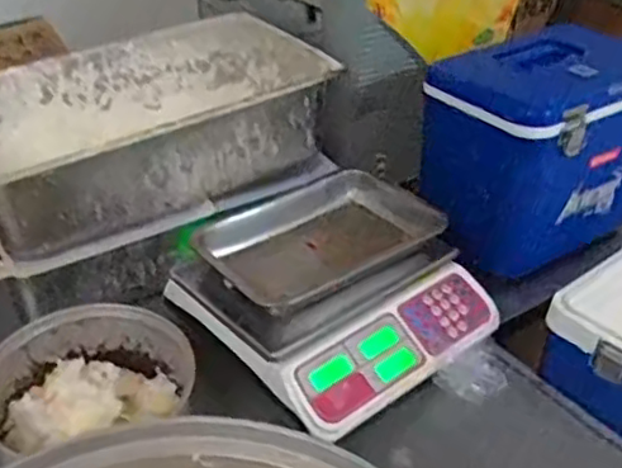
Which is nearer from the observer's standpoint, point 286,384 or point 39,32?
point 286,384

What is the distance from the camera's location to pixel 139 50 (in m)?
1.19

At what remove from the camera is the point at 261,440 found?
2.124 feet

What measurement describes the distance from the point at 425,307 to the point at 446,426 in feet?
0.50

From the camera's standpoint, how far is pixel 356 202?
1112mm

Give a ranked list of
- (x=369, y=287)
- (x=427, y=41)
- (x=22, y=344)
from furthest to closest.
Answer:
(x=427, y=41) → (x=369, y=287) → (x=22, y=344)

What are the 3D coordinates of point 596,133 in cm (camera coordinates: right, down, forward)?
(38.9, -13.7, 105.0)

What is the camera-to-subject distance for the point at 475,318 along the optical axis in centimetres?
101.2

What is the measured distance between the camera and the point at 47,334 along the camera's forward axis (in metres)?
0.90

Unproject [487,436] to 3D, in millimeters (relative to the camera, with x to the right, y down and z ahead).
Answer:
(213, 246, 926)

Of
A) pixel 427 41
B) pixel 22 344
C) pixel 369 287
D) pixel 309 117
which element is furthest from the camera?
pixel 427 41

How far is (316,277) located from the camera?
100.9 centimetres

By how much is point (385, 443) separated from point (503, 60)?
1.890 feet

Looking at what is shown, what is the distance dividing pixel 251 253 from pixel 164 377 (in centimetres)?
21.2

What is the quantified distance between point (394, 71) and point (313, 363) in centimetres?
53.6

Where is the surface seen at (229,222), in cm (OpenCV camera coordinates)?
(-11.4, -1.6, 104.2)

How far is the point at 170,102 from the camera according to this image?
49.03 inches

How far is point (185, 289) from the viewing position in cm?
96.4

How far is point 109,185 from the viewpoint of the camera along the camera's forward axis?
928 millimetres

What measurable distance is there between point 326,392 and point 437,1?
65.3 centimetres

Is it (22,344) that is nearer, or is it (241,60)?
(22,344)

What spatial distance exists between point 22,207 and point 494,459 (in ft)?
2.10

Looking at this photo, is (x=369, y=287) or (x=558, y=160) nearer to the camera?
(x=369, y=287)
